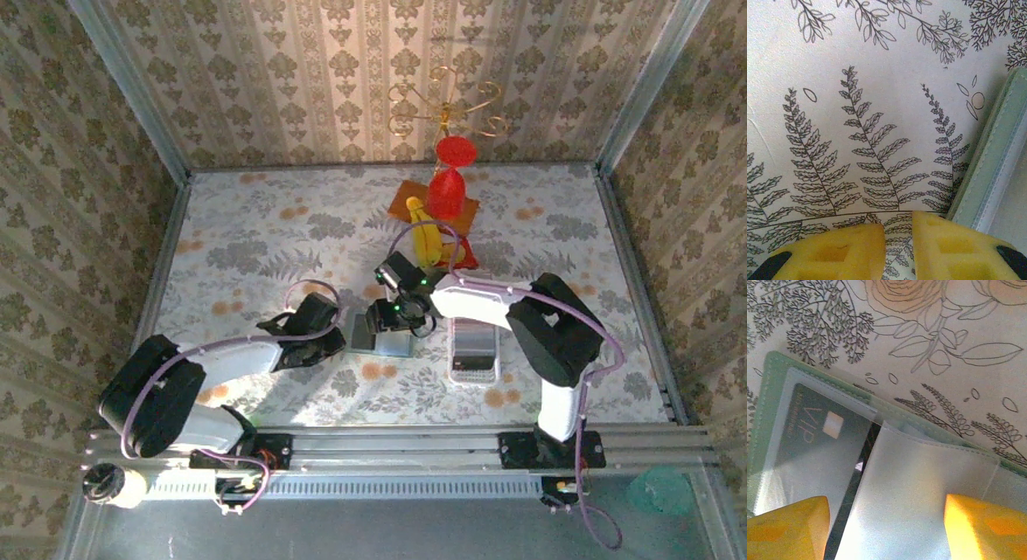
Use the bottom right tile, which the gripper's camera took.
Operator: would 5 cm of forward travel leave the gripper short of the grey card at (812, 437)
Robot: no
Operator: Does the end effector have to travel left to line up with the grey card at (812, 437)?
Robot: yes
